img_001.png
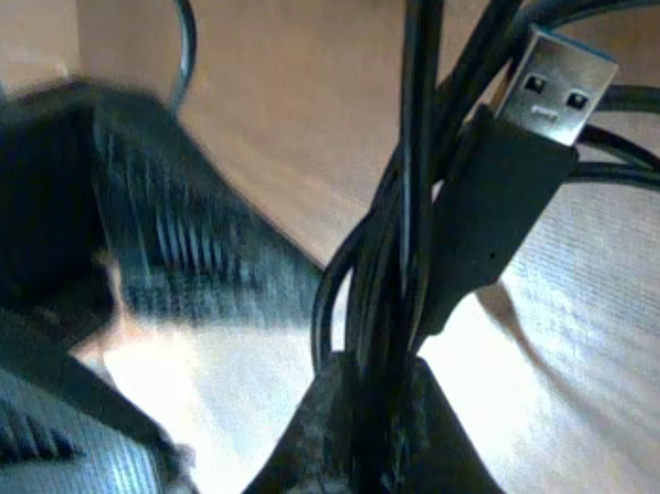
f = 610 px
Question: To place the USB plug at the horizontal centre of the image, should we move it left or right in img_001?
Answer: Left

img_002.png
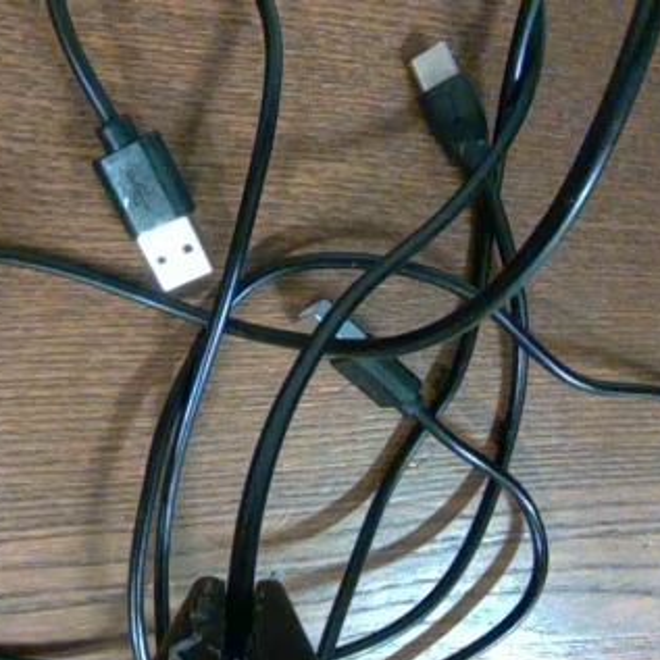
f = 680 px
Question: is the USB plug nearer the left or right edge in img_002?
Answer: Left

